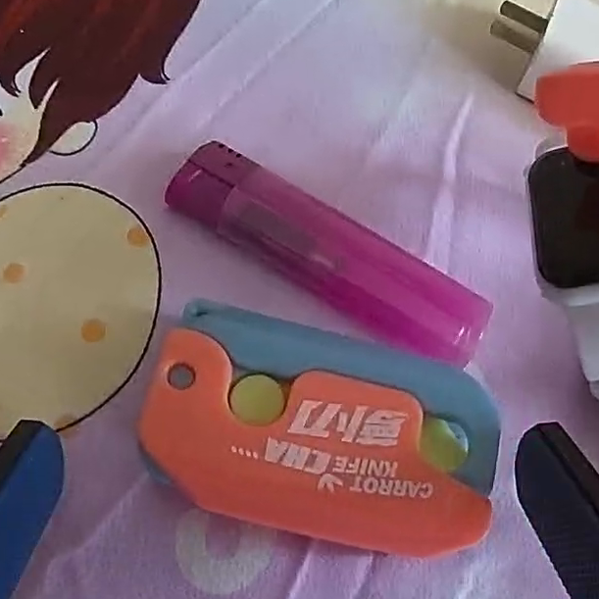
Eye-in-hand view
In which direction, rightward or leftward from the camera, would a sideways sweep of the white charger bring it into contact with the magenta lighter?
A: leftward
B: rightward
A
Pulling the white charger toward the side edge of the photo it's farthest from: left or right?
A: left
B: right
A
